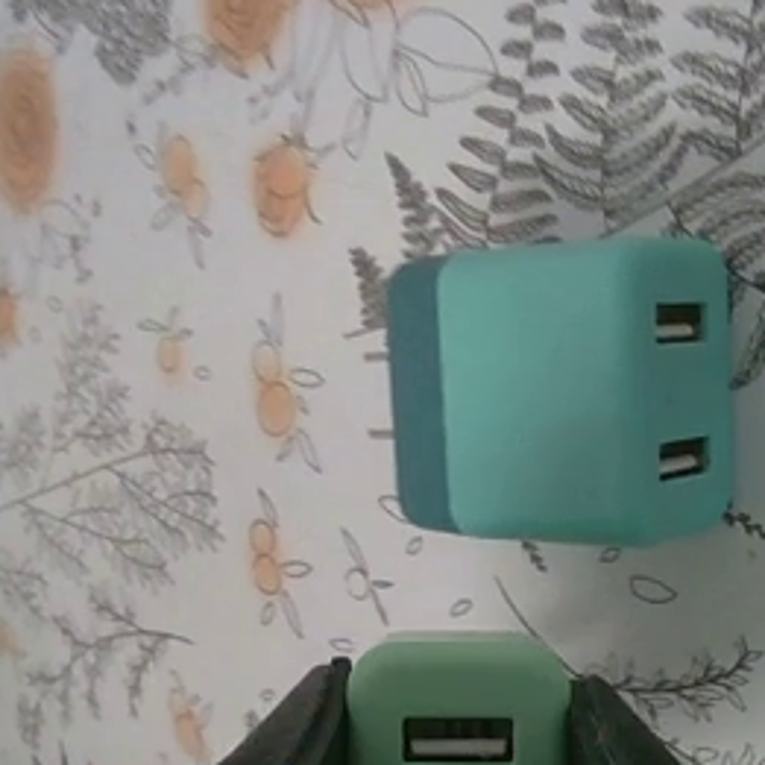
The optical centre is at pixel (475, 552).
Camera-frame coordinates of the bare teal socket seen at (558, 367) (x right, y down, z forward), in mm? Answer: [11, -24, 150]
